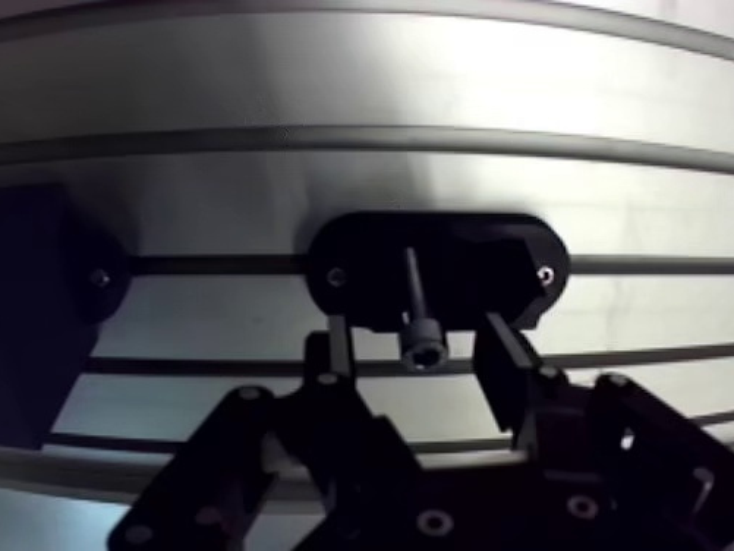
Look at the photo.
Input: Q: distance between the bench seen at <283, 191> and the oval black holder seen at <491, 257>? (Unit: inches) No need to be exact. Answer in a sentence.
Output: From the bench seen at <283, 191> to the oval black holder seen at <491, 257> it is 3 inches.
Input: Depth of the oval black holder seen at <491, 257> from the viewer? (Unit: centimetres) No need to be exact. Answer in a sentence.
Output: The estimated depth of the oval black holder seen at <491, 257> from the camera is 21 centimetres.
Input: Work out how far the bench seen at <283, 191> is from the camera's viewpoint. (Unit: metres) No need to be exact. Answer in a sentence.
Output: Relative to the camera, the bench seen at <283, 191> sits at a depth of 0.20 metres.
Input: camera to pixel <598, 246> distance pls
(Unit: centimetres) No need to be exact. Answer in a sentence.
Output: Pixel <598, 246> has a depth from the camera of 22 centimetres.
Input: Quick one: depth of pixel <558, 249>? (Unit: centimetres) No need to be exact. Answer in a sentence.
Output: From where the picture was taken, pixel <558, 249> is about 21 centimetres away.
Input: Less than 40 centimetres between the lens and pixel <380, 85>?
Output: Yep.
